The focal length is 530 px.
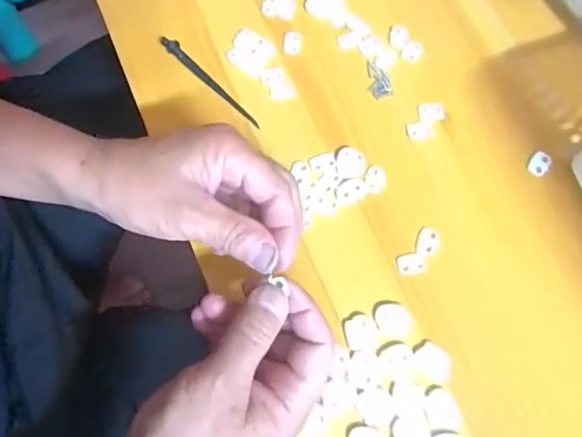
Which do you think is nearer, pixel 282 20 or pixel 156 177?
pixel 156 177

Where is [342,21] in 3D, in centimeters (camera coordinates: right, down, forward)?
(4.1, -16.1, 42.3)

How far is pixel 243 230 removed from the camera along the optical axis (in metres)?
0.297

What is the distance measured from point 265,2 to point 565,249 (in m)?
0.286

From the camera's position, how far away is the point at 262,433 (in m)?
0.295

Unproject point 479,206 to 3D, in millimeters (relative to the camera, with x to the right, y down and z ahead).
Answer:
(132, -12, 408)

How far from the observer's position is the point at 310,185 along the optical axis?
39.3 cm

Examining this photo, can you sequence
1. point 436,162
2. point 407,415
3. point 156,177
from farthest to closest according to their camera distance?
1. point 436,162
2. point 407,415
3. point 156,177

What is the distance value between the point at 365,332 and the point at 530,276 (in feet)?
0.399

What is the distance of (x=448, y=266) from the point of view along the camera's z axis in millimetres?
396

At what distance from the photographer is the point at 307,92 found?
1.343 feet

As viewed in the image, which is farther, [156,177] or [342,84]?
[342,84]

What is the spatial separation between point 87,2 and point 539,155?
80.8cm

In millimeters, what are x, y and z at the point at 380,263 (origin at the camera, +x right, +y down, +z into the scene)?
(59, 29, 391)

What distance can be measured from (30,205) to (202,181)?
0.221 meters

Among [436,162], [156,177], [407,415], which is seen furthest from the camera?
[436,162]

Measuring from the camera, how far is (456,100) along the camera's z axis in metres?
0.423

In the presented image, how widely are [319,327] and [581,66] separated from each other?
0.309m

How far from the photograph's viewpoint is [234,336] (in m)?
0.292

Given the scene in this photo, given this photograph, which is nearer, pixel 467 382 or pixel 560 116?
pixel 467 382

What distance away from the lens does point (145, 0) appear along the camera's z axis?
0.403m

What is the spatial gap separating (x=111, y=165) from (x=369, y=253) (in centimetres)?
19.5

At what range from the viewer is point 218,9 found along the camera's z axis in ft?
1.345
